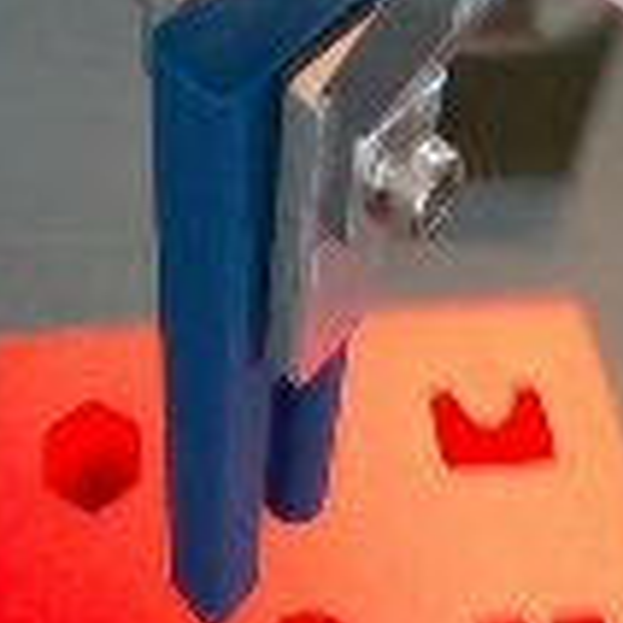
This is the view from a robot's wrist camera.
From the viewpoint of this photo, the point at [238, 143] is 11 cm away.
The distance from the camera to the point at [273, 285] is 13 cm.
Measured from the camera, the point at [255, 191] is 12 cm away.
The distance between the lens and the point at [390, 349] is 35 cm.
Measured from the camera, the farther of the point at [120, 67] and the point at [108, 373] is the point at [120, 67].
The point at [584, 584] sits 31 cm from the camera.
